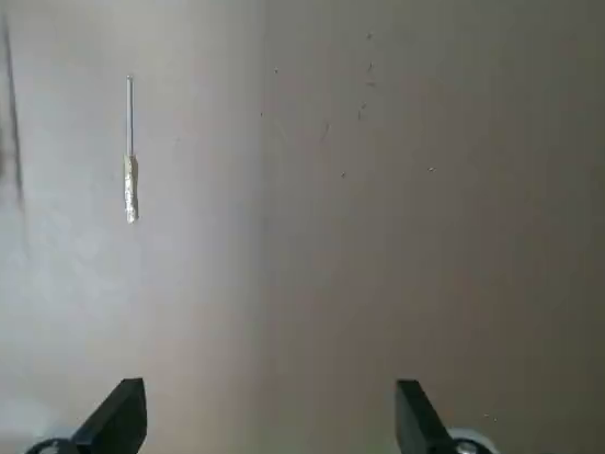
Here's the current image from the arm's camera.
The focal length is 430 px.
Looking through the camera, the spot at (x=56, y=124) is about 0.570 m away.
The photo places the spot at (x=219, y=281) at a depth of 0.593 m.
The z-distance from the camera to the spot at (x=169, y=101) is 0.554 m.
In this image, the depth of the spot at (x=469, y=224) is roughly 0.555 m.
Relative to the camera, the spot at (x=156, y=249) sits at a depth of 0.592 m.
